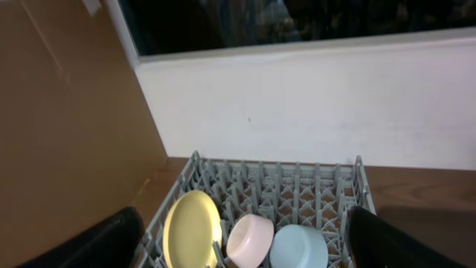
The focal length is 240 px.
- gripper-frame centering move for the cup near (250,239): 2.0 centimeters right / 31.7 centimeters down
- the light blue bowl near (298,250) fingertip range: 40.8 centimeters
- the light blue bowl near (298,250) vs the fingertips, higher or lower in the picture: lower
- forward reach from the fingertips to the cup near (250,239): 26.0 centimeters
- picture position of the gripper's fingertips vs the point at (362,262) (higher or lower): higher
